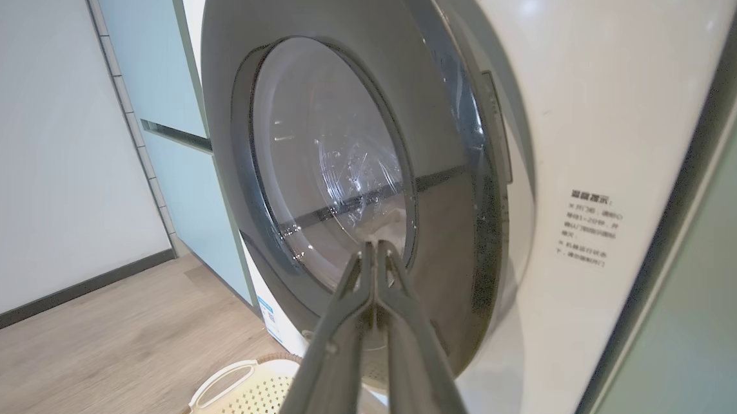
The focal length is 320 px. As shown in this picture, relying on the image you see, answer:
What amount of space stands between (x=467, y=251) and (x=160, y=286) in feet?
3.747

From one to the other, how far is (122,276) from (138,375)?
1.706 feet

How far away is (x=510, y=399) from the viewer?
0.886 feet

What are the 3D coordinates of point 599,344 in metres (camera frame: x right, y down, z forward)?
(0.153, 0.091, 0.198)

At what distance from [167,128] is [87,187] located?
445 millimetres

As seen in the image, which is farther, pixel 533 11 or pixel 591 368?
pixel 591 368

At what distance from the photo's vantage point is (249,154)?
45.1cm

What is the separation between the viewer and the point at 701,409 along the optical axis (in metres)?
0.169

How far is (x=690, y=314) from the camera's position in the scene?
159 millimetres

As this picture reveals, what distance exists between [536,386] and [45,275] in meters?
1.337

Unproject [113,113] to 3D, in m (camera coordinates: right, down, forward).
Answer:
(-0.766, -0.280, 0.929)

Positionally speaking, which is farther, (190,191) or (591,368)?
(190,191)

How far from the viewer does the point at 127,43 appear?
2.432ft

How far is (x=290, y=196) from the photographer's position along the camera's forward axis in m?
0.463

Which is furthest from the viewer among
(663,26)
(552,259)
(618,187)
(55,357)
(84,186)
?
(84,186)

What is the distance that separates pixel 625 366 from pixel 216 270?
897 millimetres

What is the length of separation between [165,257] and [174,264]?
0.059 m

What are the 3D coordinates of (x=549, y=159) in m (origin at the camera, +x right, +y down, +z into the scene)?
(0.107, -0.028, 0.183)

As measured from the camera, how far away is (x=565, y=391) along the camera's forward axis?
0.228m

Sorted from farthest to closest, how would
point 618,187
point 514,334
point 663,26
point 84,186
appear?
point 84,186 → point 514,334 → point 618,187 → point 663,26

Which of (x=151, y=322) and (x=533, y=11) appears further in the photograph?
(x=151, y=322)

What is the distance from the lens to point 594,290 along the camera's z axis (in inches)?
7.45

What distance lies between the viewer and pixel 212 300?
3.103ft
